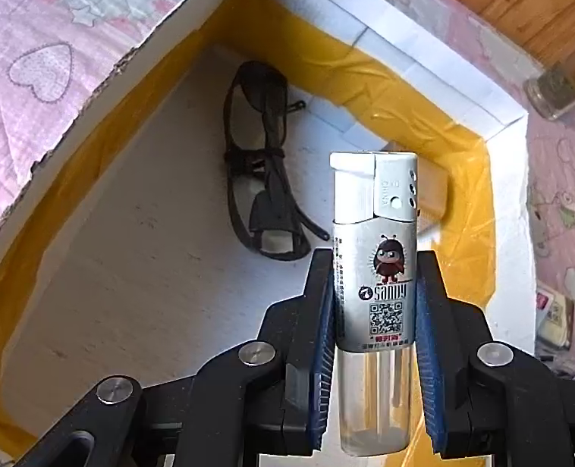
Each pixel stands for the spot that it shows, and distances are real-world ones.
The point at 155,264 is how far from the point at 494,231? 20.6cm
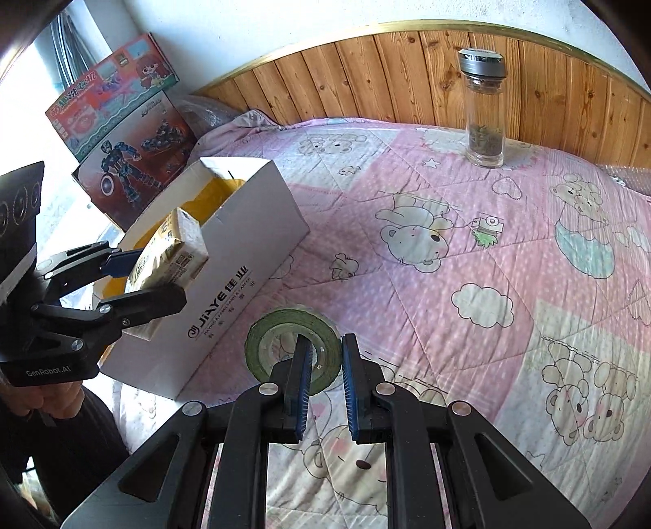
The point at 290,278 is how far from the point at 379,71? 44.8cm
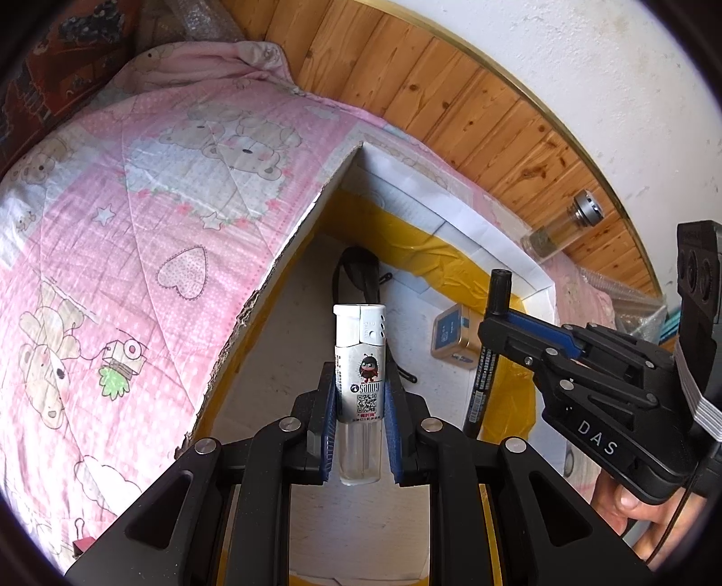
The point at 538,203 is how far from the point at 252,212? 58.2cm
